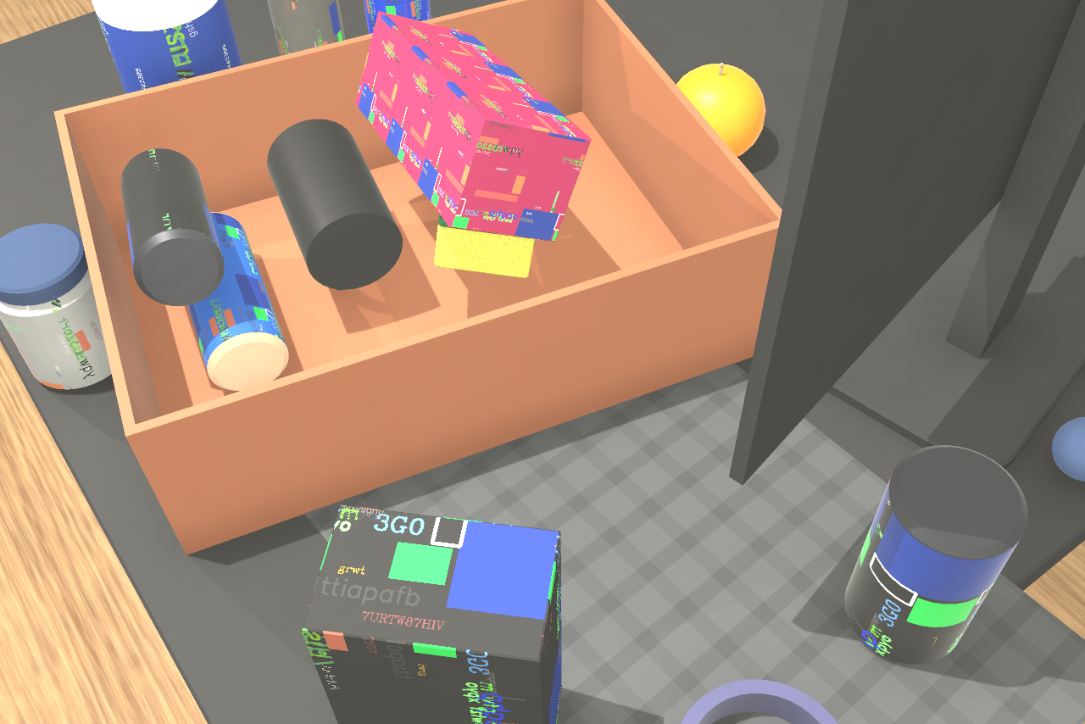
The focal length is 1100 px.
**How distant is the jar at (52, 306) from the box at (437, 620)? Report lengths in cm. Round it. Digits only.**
38

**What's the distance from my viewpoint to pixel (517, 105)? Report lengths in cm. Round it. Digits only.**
65

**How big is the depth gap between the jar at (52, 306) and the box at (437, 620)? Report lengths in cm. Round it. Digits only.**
23

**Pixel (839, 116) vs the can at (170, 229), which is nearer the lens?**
pixel (839, 116)

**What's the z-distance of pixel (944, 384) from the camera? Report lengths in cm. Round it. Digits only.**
73

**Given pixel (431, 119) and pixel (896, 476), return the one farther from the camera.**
pixel (431, 119)

